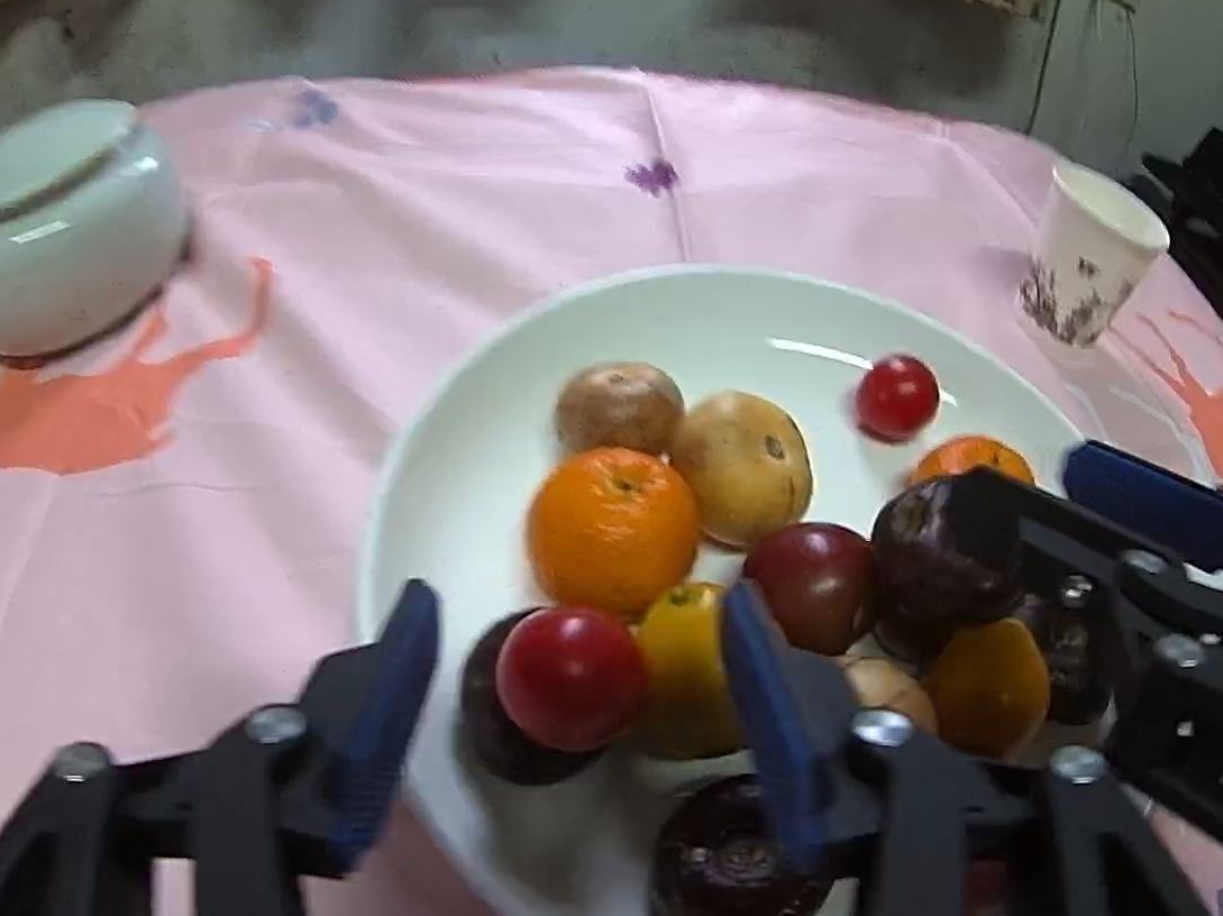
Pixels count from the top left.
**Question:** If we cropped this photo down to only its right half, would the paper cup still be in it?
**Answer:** Yes.

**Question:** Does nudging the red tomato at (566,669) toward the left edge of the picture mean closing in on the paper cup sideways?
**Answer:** No.

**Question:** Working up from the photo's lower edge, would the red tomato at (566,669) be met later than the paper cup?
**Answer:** No.

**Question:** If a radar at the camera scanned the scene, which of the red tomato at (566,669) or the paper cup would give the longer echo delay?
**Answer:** The paper cup.

